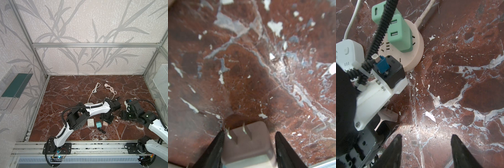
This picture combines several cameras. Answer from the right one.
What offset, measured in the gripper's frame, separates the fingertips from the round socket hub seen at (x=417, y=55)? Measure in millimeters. Should be 14 millimetres to the left, 51 millimetres up and 134 millimetres forward.
